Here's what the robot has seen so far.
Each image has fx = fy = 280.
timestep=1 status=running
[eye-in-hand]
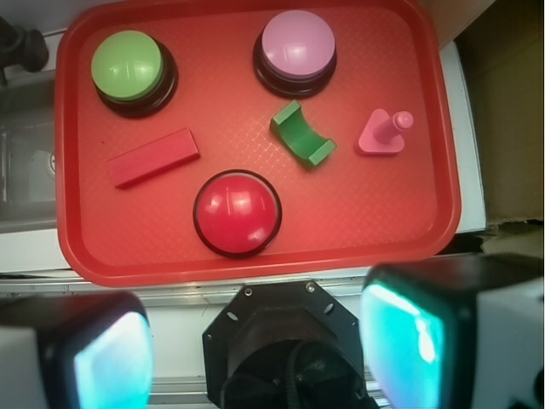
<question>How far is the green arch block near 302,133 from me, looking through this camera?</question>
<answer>Approximately 281 millimetres.</answer>
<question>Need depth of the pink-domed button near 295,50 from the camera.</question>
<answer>Roughly 261 millimetres.</answer>
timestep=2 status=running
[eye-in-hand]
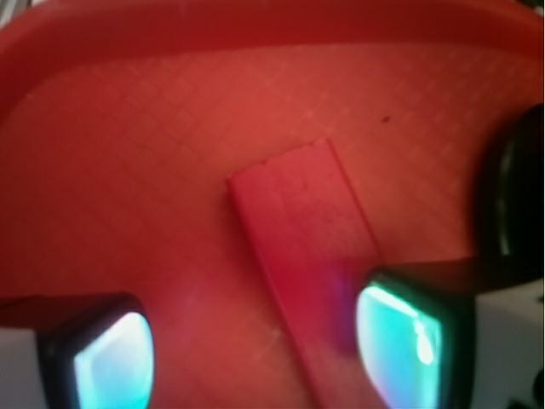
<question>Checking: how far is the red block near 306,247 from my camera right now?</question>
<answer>Around 72 millimetres.</answer>
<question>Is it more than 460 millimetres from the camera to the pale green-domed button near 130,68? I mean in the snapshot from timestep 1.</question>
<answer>Nope.</answer>
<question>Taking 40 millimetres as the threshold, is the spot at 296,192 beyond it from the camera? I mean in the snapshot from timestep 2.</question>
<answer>Yep.</answer>
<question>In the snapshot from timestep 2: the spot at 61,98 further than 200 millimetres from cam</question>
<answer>Nope.</answer>
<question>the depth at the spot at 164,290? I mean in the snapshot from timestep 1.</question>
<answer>About 281 millimetres.</answer>
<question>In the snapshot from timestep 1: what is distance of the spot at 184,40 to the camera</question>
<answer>Around 297 millimetres.</answer>
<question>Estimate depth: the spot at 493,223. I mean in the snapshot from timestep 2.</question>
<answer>It's 78 millimetres away.</answer>
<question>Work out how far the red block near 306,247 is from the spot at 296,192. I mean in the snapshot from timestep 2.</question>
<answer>Roughly 15 millimetres in a straight line.</answer>
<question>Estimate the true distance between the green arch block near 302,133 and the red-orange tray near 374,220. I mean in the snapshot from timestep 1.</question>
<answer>Looks like 117 millimetres.</answer>
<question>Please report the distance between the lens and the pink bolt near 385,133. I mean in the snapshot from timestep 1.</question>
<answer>Looks like 271 millimetres.</answer>
